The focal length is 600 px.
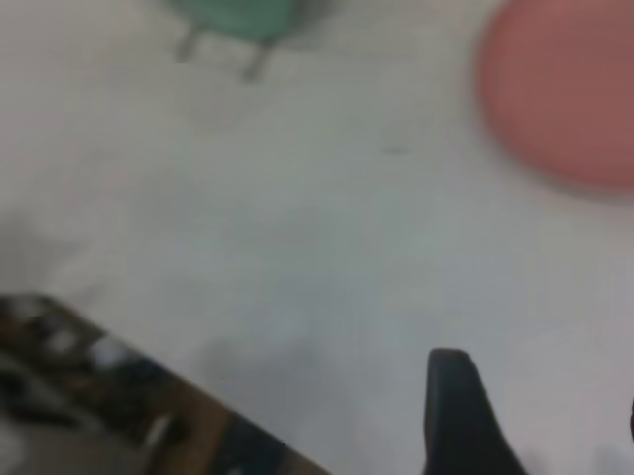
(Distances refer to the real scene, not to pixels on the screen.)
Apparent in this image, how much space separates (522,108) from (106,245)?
0.375m

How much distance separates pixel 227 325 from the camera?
1.591 ft

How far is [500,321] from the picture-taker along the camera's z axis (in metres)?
0.419

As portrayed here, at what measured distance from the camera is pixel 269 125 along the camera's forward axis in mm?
544

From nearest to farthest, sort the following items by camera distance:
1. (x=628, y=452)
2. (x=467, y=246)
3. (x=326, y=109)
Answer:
(x=628, y=452), (x=467, y=246), (x=326, y=109)

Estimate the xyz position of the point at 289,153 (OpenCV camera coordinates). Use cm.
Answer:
(-1.9, -7.8, 52.6)

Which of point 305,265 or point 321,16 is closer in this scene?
point 305,265

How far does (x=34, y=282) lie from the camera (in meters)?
0.564

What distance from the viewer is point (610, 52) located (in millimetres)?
463

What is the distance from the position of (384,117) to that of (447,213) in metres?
0.105

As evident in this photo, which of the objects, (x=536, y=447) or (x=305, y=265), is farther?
(x=305, y=265)

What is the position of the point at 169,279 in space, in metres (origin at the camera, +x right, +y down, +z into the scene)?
(-0.122, 0.032, 0.518)

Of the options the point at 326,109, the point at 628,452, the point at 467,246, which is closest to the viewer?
the point at 628,452

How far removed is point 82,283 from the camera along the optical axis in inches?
21.48

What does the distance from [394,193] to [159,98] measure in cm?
26.5

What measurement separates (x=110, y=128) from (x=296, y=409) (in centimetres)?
34.2

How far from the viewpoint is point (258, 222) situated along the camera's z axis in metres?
0.512

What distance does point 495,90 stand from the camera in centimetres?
48.0

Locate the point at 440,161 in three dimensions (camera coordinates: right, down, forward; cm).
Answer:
(10.2, -6.4, 47.9)

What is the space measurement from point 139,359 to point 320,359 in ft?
0.513

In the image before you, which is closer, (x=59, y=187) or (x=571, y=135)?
(x=571, y=135)

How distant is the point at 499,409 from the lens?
1.306 feet

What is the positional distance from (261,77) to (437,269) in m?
0.254
